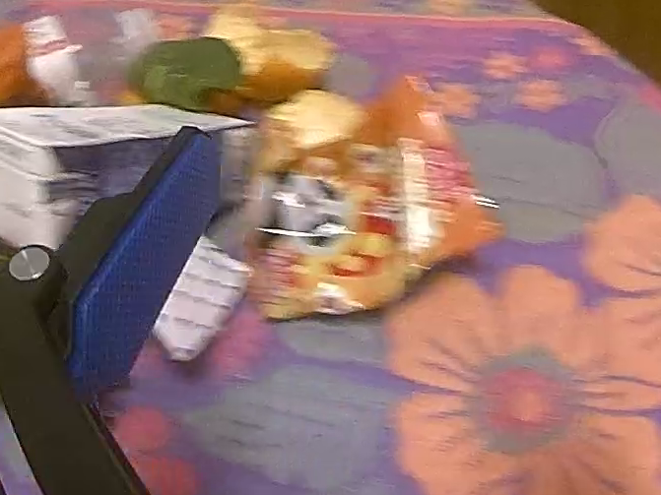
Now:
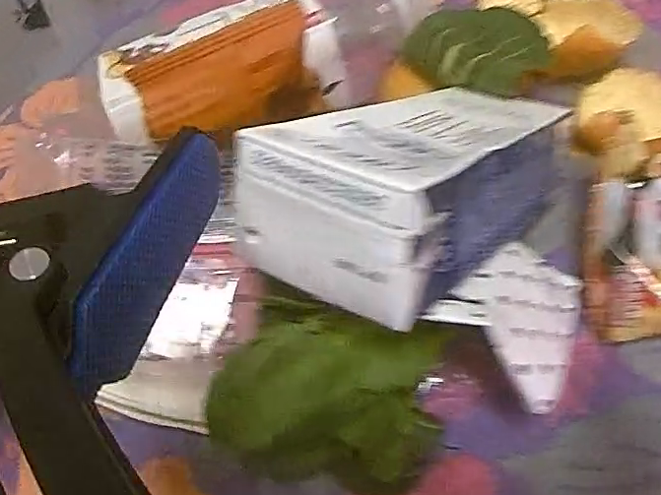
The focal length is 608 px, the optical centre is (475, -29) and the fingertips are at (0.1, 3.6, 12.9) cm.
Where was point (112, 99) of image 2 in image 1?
out of view
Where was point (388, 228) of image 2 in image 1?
[29, 175]
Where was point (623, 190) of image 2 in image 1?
[269, 185]
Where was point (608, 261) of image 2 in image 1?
[258, 246]
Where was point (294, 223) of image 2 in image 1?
out of view
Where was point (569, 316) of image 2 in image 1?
[229, 292]
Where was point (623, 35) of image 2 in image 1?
[311, 62]
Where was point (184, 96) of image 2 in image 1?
out of view
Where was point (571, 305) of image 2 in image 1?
[233, 284]
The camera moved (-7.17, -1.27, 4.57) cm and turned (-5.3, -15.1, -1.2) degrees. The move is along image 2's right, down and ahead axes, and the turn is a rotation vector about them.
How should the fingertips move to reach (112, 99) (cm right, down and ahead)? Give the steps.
In image 1: out of view, so can't triangulate
Depth ≈ 22.1 cm
Right of the camera ≈ -15.4 cm
Down from the camera ≈ 5.5 cm
From the fingertips = (right, down, depth) - fingertips = (-15.4, 5.5, 22.1) - (0.1, 3.6, 12.9) = (-15.5, 1.9, 9.2) cm
If I closed now, would that point be between the fingertips? no
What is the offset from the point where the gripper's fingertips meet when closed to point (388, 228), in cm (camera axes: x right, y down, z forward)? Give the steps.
In image 1: (29, 175)
Lens distortion: too large to triangulate
Depth ≈ 12.2 cm
Right of the camera ≈ -1.9 cm
Down from the camera ≈ 5.6 cm
From the fingertips = (right, down, depth) - fingertips = (-1.9, 5.6, 12.2) - (0.1, 3.6, 12.9) = (-2.0, 2.0, -0.7) cm
If I closed now, would that point be between the fingertips? maybe
